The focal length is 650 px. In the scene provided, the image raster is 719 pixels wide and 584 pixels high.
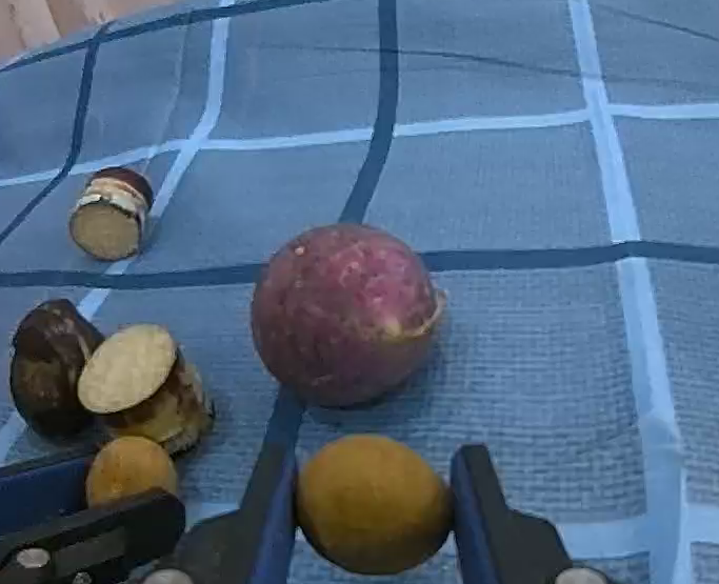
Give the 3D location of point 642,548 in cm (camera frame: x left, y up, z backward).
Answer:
(-6.5, -5.8, -12.9)

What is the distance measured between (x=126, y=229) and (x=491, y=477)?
21.4 centimetres

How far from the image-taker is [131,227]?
0.881ft

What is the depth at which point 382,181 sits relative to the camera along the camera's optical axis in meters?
0.28

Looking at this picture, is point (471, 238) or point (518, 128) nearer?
point (471, 238)

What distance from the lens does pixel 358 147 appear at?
11.95 inches

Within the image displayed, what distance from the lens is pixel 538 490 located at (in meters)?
0.15

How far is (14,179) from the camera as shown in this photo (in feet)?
1.28

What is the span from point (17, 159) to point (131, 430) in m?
0.32

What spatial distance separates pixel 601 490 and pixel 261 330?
0.315ft

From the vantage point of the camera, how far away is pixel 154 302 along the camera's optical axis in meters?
0.24

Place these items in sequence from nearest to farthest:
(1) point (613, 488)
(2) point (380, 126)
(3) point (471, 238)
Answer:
(1) point (613, 488), (3) point (471, 238), (2) point (380, 126)

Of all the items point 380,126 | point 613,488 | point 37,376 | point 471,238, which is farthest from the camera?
point 380,126

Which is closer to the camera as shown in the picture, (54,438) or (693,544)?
(693,544)

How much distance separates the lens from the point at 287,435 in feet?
0.59

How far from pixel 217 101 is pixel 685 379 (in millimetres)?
293

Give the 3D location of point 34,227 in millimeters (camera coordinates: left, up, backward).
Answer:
(179, 36, -322)

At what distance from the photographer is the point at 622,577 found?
12.6cm

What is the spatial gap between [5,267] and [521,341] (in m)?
0.26

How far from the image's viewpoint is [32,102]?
0.40 m

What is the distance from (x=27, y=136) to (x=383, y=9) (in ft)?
0.85

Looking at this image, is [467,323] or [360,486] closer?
[360,486]

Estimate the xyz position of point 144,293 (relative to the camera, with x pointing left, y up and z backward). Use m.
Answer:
(0.087, 0.000, -0.252)
